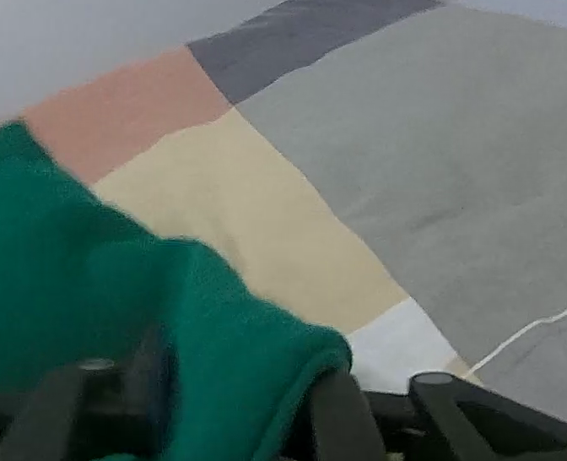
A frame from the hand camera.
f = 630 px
Query: distance from camera to pixel 343,305?
Result: approx. 0.197m
Query: How much distance separates the camera from pixel 553,58?
Result: approx. 0.263m
Query: Is pixel 454,125 less than 0.12m out from the lens?
Result: no
Query: depth of pixel 82,41
Result: approx. 1.347m
Query: distance from camera to pixel 112,5?
Result: approx. 1.337m
